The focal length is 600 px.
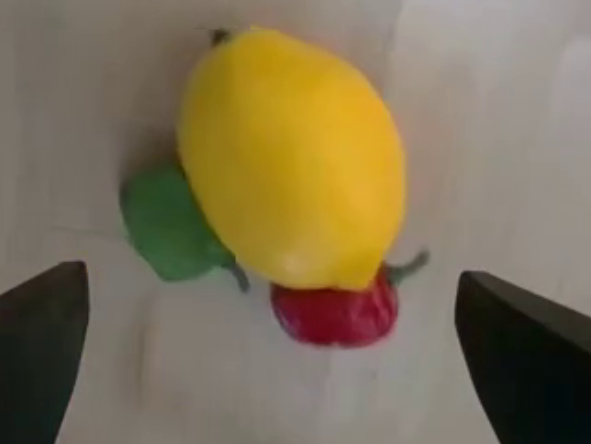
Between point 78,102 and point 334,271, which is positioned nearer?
point 334,271

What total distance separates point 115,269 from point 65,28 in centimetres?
7.6

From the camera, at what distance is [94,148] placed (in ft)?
0.569

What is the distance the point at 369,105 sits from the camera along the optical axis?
0.454 feet

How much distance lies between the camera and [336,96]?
134mm

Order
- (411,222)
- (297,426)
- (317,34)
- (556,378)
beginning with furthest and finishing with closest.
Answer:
(297,426) > (411,222) > (317,34) > (556,378)

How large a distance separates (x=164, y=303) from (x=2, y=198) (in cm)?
6.1

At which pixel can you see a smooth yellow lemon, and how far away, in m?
[293, 157], 0.131 m

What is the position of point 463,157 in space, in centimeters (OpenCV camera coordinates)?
(4.9, -1.9, 18.3)

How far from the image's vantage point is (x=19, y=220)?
18.0 cm

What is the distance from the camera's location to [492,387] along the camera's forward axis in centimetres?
10.0

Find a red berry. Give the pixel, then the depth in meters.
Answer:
[332,310], 0.171 meters

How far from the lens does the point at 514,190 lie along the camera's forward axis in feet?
0.617

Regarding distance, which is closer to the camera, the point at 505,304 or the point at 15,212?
the point at 505,304

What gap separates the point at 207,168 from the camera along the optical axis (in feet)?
0.449

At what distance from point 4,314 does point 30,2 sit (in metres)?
0.114

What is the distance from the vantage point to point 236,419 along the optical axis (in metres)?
0.212

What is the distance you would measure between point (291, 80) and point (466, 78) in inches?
2.59

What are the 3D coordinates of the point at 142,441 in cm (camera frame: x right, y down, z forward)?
(-5.5, 7.8, 21.3)
